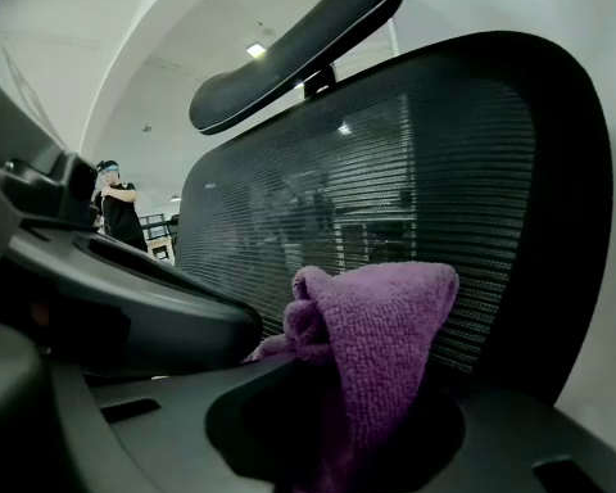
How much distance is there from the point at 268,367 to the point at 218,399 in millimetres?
26

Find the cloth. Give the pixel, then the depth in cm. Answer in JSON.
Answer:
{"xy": [371, 345], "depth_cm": 5.7}

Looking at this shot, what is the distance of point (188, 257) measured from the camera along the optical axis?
11.69 inches

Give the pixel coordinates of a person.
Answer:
(116,211)

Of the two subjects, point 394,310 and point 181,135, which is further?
point 181,135

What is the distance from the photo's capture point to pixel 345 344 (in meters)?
0.06

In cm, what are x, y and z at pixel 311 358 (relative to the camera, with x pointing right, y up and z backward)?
(0.0, -5.0, -7.8)

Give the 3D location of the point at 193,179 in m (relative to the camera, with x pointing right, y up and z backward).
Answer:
(-0.227, 0.132, -0.354)

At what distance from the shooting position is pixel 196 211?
30.7cm

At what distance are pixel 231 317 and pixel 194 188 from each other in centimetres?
34.3

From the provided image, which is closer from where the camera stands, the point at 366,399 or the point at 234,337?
the point at 366,399

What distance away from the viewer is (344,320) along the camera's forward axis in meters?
0.06

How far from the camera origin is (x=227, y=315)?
0.266ft

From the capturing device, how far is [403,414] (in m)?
0.05

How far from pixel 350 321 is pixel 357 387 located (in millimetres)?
23

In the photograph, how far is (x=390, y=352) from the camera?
5.5cm

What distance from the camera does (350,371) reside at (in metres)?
0.06

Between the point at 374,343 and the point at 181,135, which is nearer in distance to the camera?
the point at 374,343

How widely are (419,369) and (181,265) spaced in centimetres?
36.2
